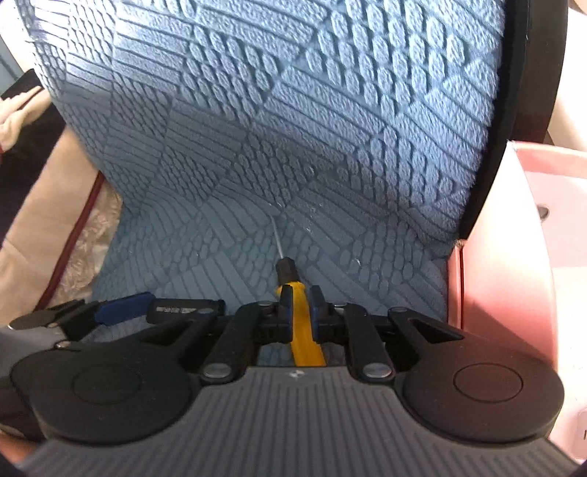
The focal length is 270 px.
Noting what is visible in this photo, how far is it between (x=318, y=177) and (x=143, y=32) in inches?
6.29

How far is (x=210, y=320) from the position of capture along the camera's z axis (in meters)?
0.08

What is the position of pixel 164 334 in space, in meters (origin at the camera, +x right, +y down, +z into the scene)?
(-0.041, 0.034, 0.071)

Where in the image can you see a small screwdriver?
(299,312)

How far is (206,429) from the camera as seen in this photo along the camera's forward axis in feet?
0.12

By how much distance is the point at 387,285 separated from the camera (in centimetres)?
17.0

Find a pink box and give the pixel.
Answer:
(514, 257)

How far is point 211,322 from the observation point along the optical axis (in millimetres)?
81

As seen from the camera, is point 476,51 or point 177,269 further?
point 177,269

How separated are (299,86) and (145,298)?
195 millimetres

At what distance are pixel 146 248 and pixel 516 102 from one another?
304 mm

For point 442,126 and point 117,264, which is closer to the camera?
point 442,126

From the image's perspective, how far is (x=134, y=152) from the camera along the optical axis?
0.22 meters

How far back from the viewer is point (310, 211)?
0.21 metres

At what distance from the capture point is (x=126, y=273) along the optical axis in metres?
0.23

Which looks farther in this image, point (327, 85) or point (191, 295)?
point (191, 295)

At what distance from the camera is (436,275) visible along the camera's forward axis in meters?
0.17

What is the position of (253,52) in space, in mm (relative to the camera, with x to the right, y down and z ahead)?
(-24, -92, 124)

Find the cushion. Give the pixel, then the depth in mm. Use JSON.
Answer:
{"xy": [294, 128], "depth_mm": 162}

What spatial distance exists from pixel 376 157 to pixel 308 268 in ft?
0.29
